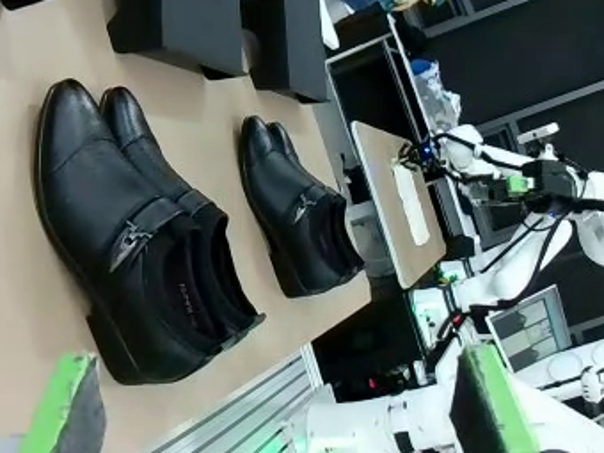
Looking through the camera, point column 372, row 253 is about 212.9 centimetres away.
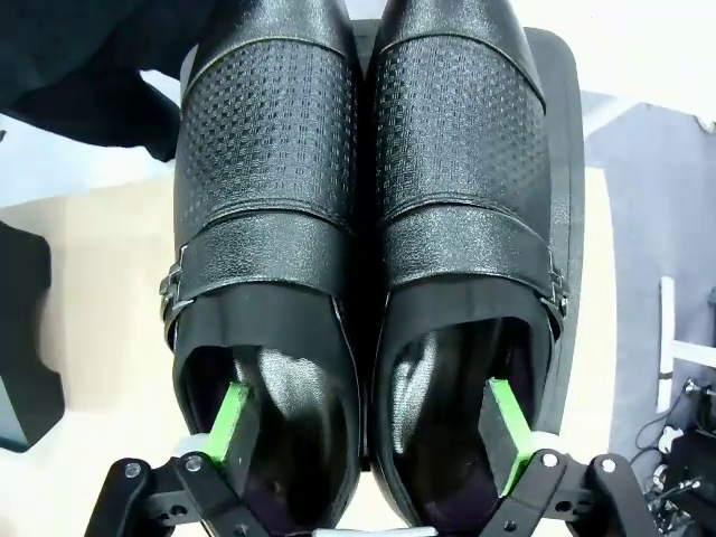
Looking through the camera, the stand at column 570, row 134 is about 18.9 centimetres away.
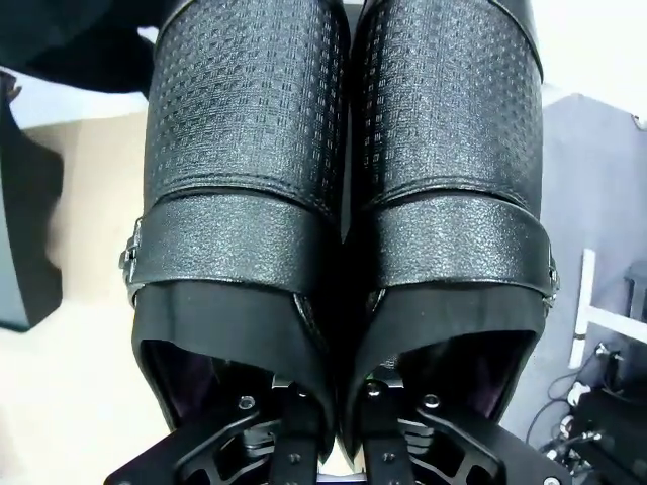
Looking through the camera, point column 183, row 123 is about 10.0 centimetres away.
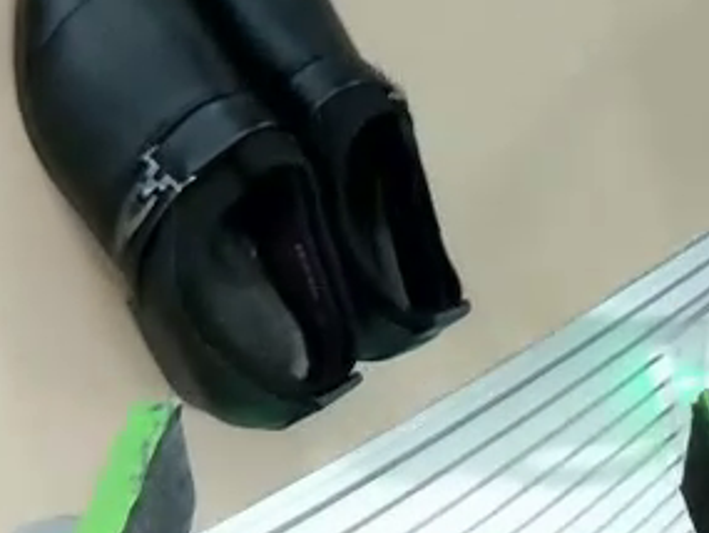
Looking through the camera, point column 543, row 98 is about 60.4 centimetres away.
